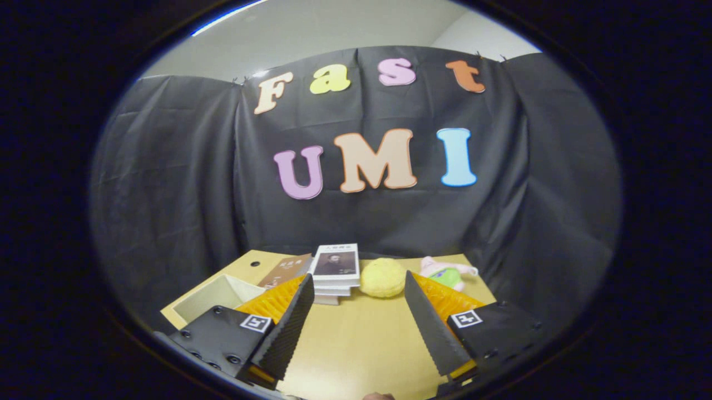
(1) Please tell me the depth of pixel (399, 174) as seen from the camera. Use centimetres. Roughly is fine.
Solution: 86 centimetres.
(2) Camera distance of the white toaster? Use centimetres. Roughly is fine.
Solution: No white toaster in this image.
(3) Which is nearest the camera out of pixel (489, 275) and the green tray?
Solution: Not in this picture.
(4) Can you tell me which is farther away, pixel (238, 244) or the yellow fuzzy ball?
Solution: Pixel (238, 244).
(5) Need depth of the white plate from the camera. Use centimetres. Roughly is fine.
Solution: No white plate in this image.
